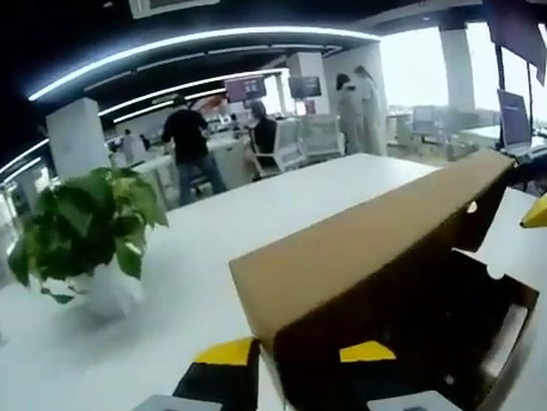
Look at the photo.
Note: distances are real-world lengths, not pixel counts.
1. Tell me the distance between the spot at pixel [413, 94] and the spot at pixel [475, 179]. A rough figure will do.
About 5580 mm, straight-line.
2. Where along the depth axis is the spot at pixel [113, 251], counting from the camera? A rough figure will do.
About 388 mm from the camera.
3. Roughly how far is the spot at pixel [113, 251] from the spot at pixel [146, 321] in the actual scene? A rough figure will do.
Roughly 148 mm.
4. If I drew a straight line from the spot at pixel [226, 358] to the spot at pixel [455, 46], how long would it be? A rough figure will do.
Approximately 5633 mm.
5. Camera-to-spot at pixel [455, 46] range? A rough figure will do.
3192 mm from the camera.
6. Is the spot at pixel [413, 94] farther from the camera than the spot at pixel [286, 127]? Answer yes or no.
yes
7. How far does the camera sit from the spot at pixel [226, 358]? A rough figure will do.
It's roughly 79 mm from the lens.
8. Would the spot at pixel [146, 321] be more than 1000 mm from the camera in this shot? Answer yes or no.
no
